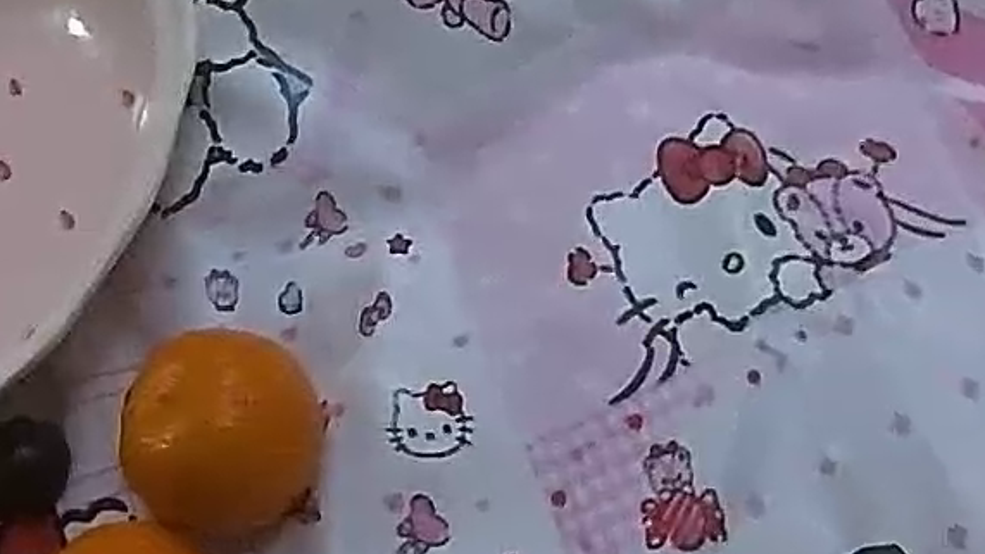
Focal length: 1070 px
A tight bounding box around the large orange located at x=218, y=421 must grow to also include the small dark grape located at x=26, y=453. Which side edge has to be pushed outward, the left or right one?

left

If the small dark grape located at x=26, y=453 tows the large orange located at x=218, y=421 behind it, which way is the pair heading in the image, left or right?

left

